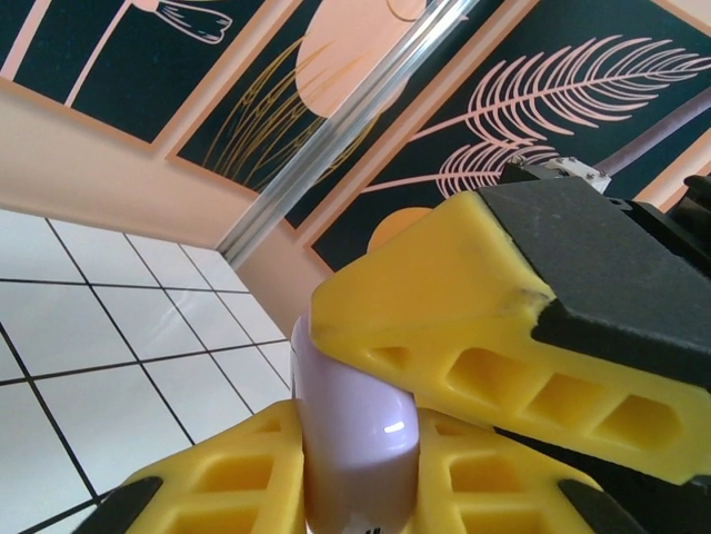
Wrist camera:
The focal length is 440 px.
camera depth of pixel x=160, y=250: 592 millimetres
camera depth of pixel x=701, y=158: 585 millimetres
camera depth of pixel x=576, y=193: 83 millimetres
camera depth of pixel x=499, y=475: 69 millimetres
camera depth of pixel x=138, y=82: 460 millimetres
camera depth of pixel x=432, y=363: 67 millimetres
